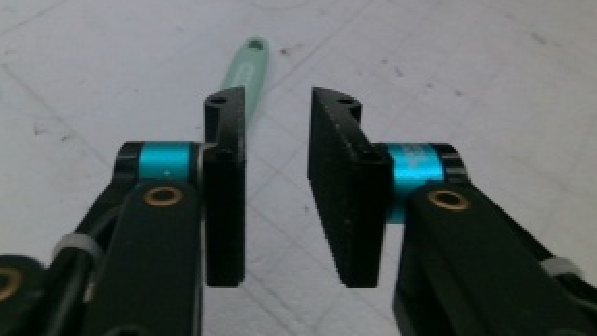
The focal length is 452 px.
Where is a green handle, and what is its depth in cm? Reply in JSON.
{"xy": [247, 65], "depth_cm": 22.3}
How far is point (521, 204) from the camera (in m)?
0.186
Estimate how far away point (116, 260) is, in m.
0.058
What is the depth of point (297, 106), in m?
0.213
